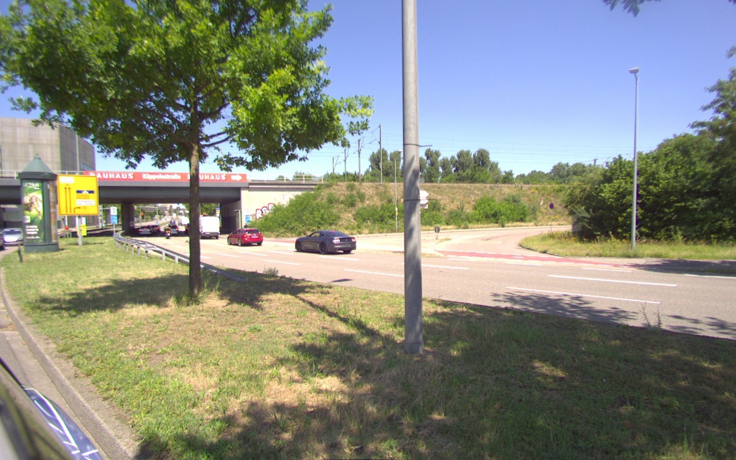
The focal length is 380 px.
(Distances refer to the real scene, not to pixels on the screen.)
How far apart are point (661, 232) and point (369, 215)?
28.9 metres

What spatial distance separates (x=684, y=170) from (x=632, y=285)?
1630 centimetres

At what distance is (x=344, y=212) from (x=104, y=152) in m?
38.4

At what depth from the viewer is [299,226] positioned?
4389cm

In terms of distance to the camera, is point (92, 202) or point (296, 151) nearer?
point (296, 151)

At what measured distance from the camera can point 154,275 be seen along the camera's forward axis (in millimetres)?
11476

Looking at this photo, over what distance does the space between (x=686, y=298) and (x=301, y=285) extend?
8392mm

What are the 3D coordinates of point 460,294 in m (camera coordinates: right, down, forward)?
(2.24, 1.46, 8.74)

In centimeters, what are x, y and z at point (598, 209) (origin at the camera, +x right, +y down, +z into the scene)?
(1549, -120, 2501)

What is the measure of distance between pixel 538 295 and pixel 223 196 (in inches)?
1910

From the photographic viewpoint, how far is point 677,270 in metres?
14.3

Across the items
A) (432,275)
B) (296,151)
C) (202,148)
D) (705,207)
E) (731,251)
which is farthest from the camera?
(705,207)

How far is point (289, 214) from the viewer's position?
45316 millimetres

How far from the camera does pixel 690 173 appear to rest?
21.9m

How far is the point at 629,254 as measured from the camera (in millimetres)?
17979

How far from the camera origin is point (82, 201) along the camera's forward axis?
29619 mm

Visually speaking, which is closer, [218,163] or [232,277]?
[218,163]

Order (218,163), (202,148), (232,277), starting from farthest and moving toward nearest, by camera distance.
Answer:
1. (232,277)
2. (202,148)
3. (218,163)

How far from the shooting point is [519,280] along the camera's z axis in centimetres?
1094

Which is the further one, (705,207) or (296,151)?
(705,207)

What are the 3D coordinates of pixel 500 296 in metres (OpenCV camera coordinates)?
(3.04, 1.43, 8.39)

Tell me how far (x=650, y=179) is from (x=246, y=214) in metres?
41.5

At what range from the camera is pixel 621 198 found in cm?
2332
